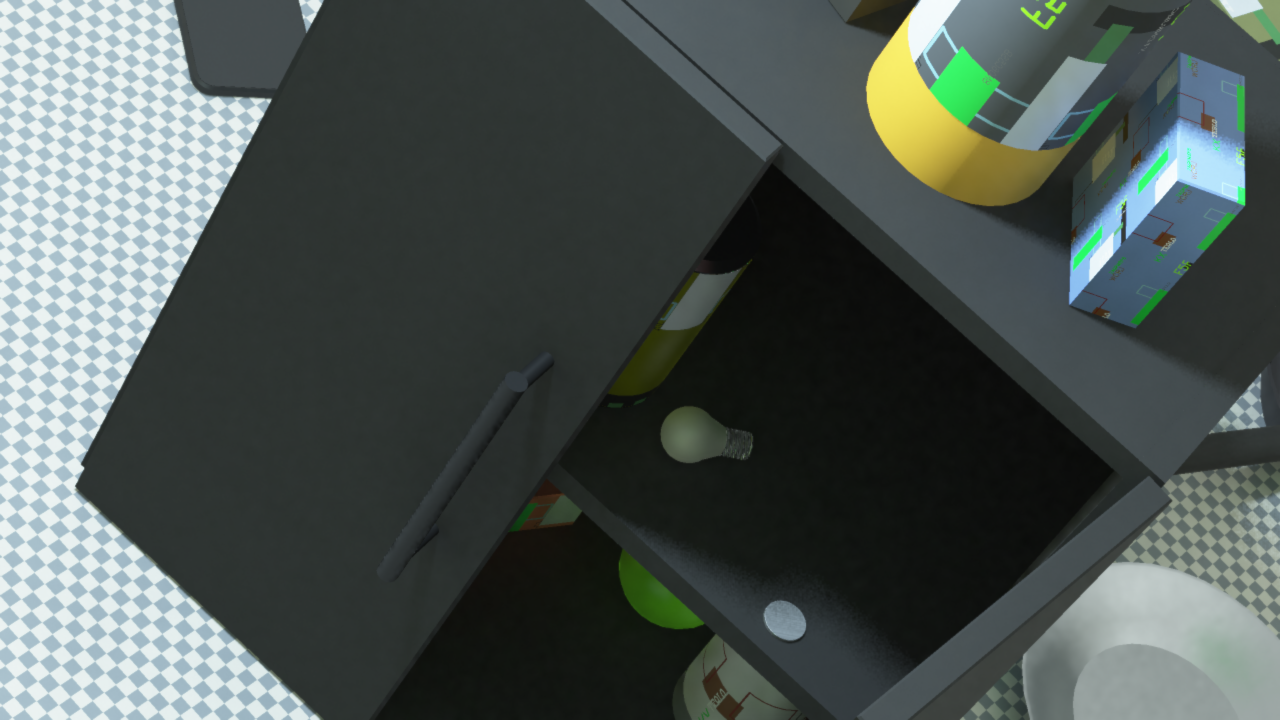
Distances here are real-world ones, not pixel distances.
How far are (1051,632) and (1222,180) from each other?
2.206 feet

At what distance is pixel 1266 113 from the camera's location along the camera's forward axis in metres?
1.625

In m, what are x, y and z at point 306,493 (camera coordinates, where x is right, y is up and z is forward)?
(-0.163, -0.065, 1.784)

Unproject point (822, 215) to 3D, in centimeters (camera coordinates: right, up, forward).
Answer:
(9.2, 7.3, 184.1)

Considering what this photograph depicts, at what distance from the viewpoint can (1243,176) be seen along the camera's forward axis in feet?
4.781

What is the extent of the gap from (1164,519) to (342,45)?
0.780 m

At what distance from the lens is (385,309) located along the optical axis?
65.96 inches

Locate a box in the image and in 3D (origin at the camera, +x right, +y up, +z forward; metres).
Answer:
(1158, 190), at (0.207, 0.068, 1.456)

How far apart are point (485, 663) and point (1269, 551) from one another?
549mm

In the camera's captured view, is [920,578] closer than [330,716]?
Yes

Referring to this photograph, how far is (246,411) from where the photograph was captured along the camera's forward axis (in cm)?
177.7

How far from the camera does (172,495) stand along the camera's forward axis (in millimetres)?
1849

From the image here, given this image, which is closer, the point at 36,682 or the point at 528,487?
the point at 528,487

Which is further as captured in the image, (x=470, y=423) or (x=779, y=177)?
(x=779, y=177)

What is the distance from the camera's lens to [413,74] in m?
1.581

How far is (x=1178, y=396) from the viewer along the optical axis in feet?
4.940

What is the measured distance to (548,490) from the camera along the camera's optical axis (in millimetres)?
1955

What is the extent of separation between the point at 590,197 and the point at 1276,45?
71.5cm

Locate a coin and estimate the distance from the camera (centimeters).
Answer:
(784, 621), 168.5 centimeters
